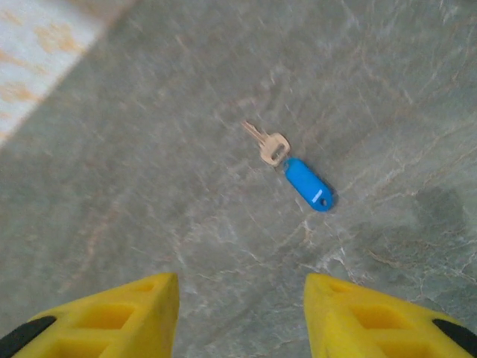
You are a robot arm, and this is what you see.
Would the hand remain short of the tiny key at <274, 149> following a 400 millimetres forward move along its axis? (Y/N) N
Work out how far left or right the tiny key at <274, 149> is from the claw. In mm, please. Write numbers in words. Twenty-seven millimetres to the right
